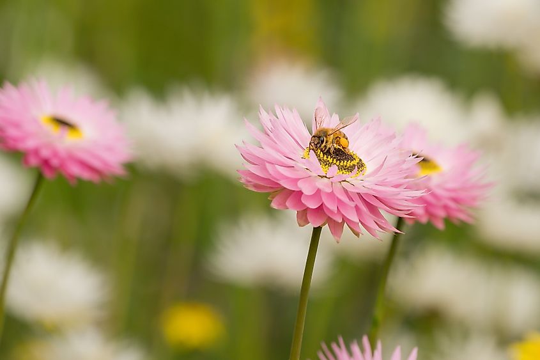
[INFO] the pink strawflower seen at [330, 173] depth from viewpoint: 11 inches.
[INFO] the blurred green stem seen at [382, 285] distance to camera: 12 inches.
